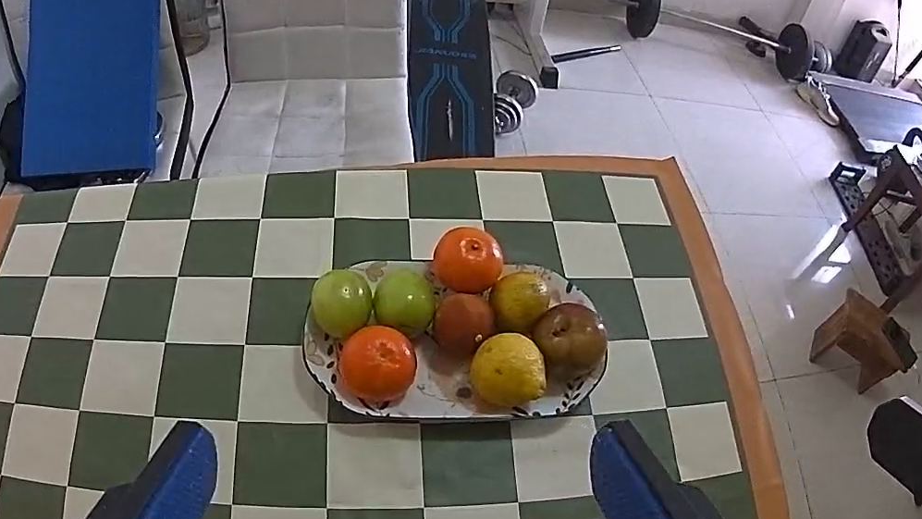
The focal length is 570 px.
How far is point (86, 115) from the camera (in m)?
0.943
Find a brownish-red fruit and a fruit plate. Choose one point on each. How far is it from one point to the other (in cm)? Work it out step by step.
Brownish-red fruit: at (465, 317), depth ≈ 47.1 cm
Fruit plate: at (439, 393), depth ≈ 48.3 cm
Gap in the image plane ≈ 7.0 cm
Depth gap = 48.3 - 47.1 = 1.2 cm
Straight-line distance = √(gap in the image plane² + depth gap²) = √(7.0² + 1.2²) = 7.1 cm
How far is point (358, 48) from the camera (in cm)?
113.9
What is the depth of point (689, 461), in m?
0.460
